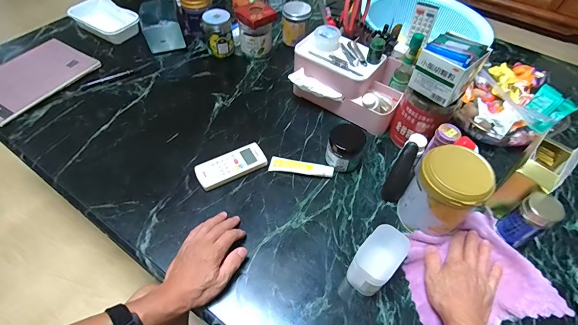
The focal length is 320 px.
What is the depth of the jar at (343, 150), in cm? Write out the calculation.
Edges: (346, 122), (346, 172)
Real size ≈ 9.6 cm
Apparent size = 172 - 122 = 50 px
Depth = focal length * real size / apparent size = 320 * 9.6 / 50 = 61.4 cm
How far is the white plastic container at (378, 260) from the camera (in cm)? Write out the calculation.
Edges: (400, 231), (354, 288)
Real size ≈ 10.9 cm
Apparent size = sqrt((400 - 354)^2 + (288 - 231)^2) = 73 px
Depth = focal length * real size / apparent size = 320 * 10.9 / 73 = 47.8 cm
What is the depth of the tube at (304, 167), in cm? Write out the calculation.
Edges: (269, 163), (333, 170)
Real size ≈ 12.6 cm
Apparent size = sqrt((333 - 269)^2 + (170 - 163)^2) = 64 px
Depth = focal length * real size / apparent size = 320 * 12.6 / 64 = 63.0 cm
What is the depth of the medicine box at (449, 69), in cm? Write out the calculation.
Edges: (464, 37), (428, 99)
Real size ≈ 12.2 cm
Apparent size = sqrt((464 - 428)^2 + (99 - 37)^2) = 72 px
Depth = focal length * real size / apparent size = 320 * 12.2 / 72 = 54.2 cm
